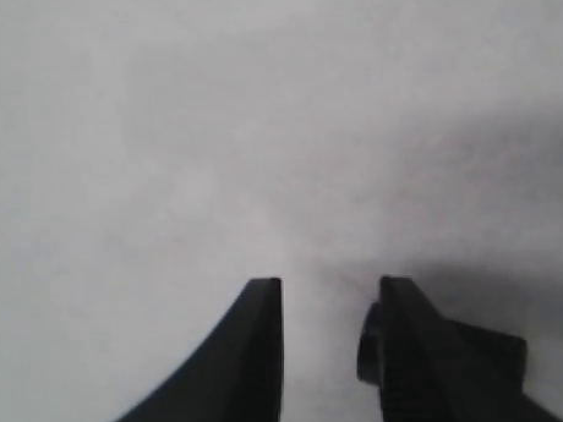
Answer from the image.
Compute the depth of the spot at pixel (357,181) in camera coordinates. Answer: 14.6 cm
Depth reading at the spot at pixel (129,314)? Answer: 17.6 cm
The spot at pixel (394,58) — depth? Answer: 13.7 cm
For the spot at pixel (334,75) and the spot at pixel (97,48), whose distance to the camera is larger? Answer: the spot at pixel (97,48)
What's the camera depth reading for the spot at pixel (537,250)? Answer: 13.4 cm
For this image, determine the depth of the spot at pixel (123,122). Answer: 16.6 cm
